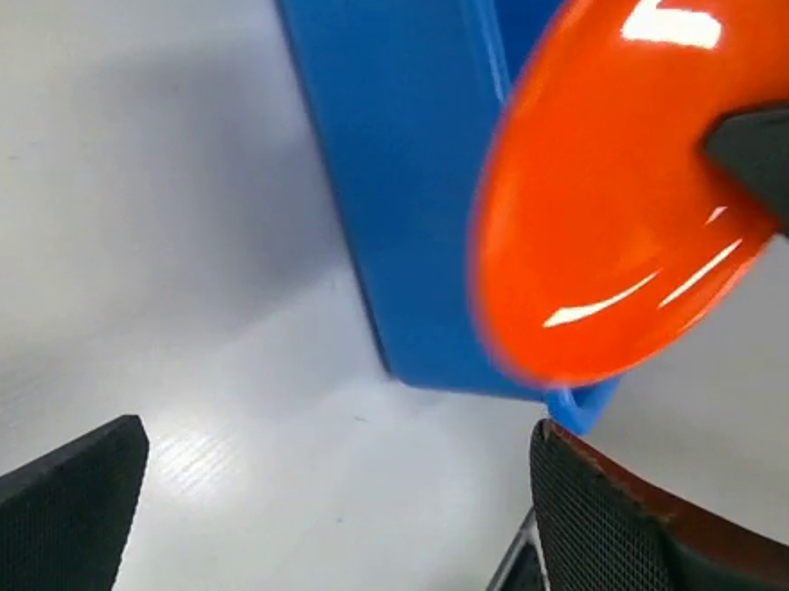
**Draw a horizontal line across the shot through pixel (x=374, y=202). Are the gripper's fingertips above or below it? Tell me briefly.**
In the shot, the gripper's fingertips are below pixel (x=374, y=202).

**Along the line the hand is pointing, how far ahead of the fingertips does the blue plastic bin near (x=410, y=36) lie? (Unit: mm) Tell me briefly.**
Approx. 304 mm.

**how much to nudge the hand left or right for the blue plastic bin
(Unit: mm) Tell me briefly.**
Roughly 31 mm to the right.

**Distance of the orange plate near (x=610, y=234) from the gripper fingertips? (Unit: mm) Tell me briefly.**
125 mm away.

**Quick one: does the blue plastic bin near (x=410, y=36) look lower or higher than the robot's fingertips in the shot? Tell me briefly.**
In the shot, the blue plastic bin near (x=410, y=36) appears higher than the robot's fingertips.

